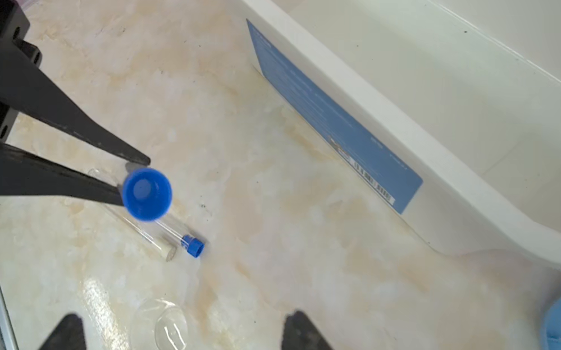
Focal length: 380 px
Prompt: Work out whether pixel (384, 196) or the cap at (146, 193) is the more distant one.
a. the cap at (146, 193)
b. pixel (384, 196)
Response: b. pixel (384, 196)

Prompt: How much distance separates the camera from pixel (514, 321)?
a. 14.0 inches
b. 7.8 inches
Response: a. 14.0 inches

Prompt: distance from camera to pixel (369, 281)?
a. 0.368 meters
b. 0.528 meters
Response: a. 0.368 meters

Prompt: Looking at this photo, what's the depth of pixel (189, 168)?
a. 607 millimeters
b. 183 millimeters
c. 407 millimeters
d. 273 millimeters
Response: c. 407 millimeters

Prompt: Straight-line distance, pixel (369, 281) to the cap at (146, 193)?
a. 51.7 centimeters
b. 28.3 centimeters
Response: b. 28.3 centimeters

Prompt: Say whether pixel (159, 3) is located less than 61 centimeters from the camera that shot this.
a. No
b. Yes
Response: b. Yes

